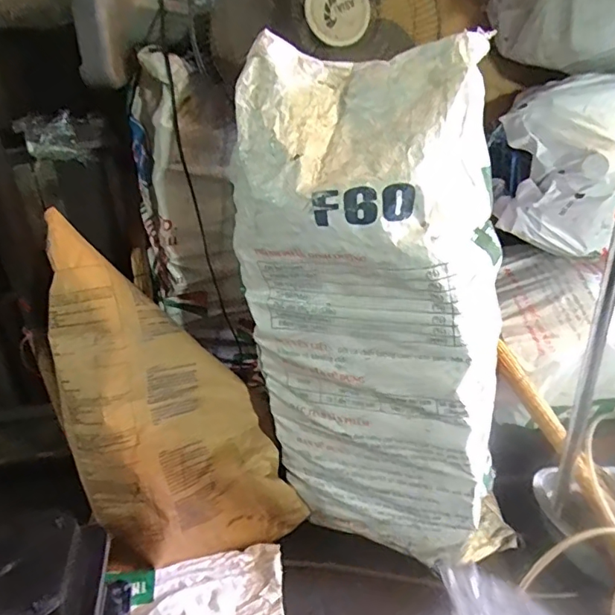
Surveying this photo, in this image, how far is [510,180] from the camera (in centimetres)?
106.7

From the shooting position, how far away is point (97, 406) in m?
0.901

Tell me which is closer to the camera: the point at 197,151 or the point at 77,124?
the point at 197,151

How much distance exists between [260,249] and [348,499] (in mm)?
511

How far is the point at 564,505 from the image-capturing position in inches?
36.88

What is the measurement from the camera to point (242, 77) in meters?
0.753

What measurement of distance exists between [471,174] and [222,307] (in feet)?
1.946

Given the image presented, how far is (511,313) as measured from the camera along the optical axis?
107.3 cm

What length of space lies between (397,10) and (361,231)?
1.561ft

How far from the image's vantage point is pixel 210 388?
0.994 metres

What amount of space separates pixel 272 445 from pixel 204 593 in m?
0.278

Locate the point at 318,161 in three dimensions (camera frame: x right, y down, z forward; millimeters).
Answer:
(15, -200, 714)

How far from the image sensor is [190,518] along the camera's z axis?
3.065 feet

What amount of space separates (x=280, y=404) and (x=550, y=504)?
0.522 m

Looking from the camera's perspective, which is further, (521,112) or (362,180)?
(521,112)

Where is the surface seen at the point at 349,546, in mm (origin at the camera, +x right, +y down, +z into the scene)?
(81, 461, 1007)

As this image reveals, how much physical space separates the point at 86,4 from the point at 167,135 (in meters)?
0.249

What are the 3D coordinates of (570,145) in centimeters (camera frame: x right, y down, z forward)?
(46.6, -28.7, 92.5)

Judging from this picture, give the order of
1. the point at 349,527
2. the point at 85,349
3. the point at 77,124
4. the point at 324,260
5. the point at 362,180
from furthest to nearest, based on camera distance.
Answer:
the point at 77,124 → the point at 349,527 → the point at 85,349 → the point at 324,260 → the point at 362,180

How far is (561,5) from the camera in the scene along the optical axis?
102.4cm

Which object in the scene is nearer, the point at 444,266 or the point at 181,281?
the point at 444,266

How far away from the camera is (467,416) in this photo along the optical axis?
797 mm

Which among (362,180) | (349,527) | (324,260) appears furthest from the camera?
(349,527)
